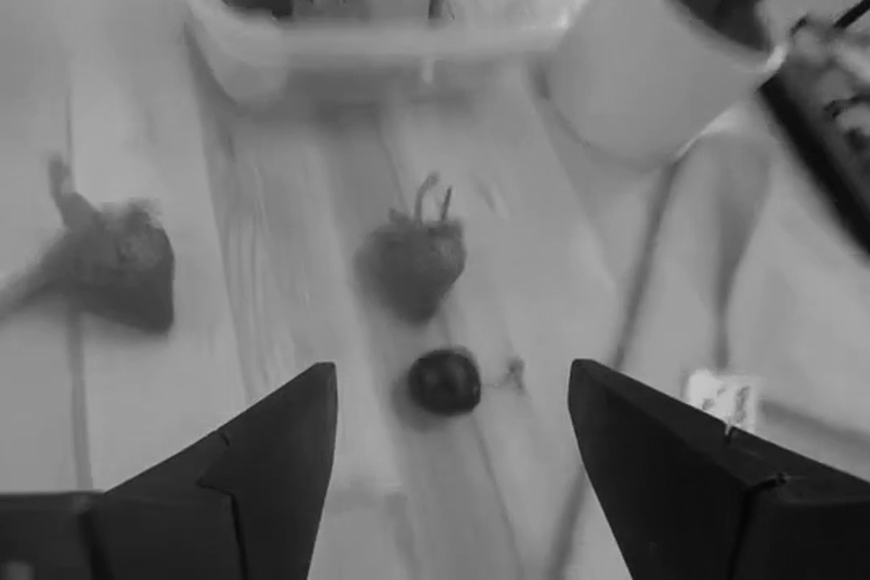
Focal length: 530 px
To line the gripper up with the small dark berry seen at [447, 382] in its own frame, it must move 34 millimetres down.
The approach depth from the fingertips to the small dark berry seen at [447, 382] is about 57 millimetres.
